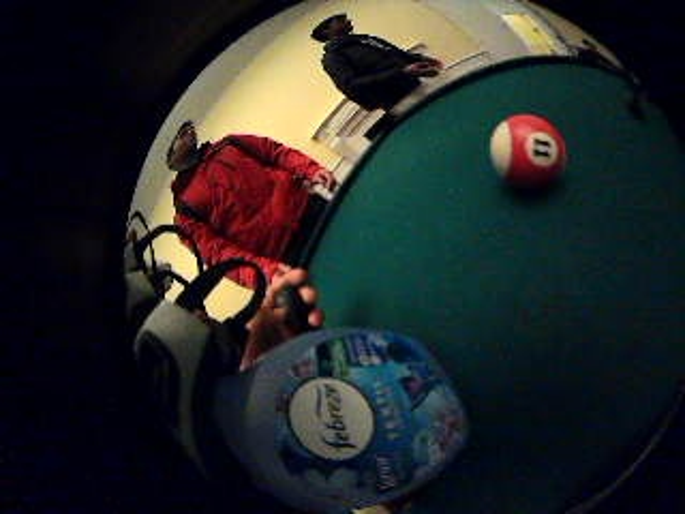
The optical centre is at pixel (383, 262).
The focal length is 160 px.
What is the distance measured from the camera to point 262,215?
2.059 feet

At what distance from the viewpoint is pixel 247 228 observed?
23.58 inches

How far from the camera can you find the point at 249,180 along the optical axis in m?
0.55

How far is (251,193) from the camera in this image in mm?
571

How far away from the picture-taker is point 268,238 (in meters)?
0.68

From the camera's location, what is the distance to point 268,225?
65.4 centimetres
